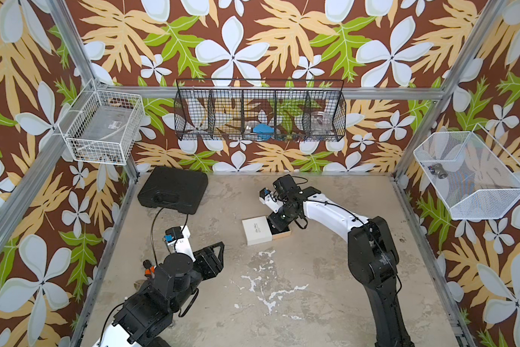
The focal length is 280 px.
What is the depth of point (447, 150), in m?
0.963
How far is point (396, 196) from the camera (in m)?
1.183
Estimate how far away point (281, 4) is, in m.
0.760
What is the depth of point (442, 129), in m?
0.988
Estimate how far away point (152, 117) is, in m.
1.048
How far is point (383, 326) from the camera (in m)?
0.638
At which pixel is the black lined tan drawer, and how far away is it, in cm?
(285, 231), 100.8 cm
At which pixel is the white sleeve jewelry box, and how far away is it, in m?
(257, 229), 1.007 m
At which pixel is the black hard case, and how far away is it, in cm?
(173, 188), 112.5 cm
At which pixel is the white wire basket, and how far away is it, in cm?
(102, 125), 86.8 cm
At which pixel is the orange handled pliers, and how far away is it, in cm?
(148, 269), 93.3 cm
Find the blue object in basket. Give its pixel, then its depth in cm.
(263, 131), 95.6 cm
